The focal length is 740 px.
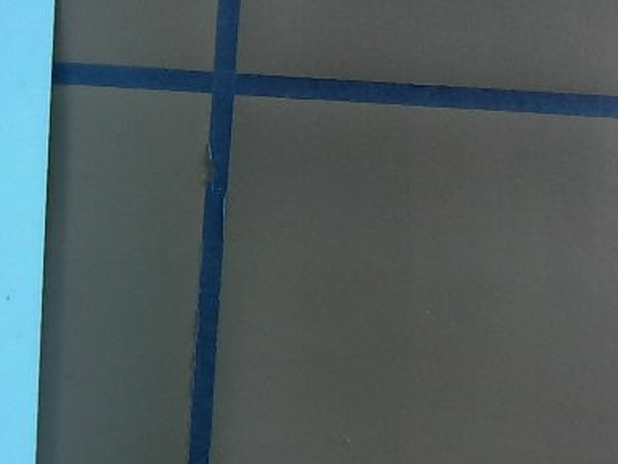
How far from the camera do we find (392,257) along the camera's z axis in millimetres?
344

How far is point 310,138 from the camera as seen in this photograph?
34.6cm

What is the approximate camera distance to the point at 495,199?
1.123ft

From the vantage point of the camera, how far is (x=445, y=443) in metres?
0.34

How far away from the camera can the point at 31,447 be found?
32.4 centimetres

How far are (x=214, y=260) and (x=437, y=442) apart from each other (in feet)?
0.44

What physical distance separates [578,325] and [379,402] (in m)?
0.10

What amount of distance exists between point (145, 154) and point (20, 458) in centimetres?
14.0

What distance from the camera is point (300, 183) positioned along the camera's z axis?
13.63 inches

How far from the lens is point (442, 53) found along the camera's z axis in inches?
13.55

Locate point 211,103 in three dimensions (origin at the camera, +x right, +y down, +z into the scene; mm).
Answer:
(-45, -60, 348)

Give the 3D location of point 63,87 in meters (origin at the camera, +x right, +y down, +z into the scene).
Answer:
(-0.113, -0.067, 0.351)

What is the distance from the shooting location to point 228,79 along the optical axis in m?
0.35

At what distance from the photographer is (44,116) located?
0.33 meters

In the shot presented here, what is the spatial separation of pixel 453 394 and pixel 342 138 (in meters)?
0.13

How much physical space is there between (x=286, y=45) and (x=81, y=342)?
16.7 cm

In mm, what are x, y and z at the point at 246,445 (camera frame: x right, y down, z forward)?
(-29, 99, 345)

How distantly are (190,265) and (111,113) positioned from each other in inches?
3.13
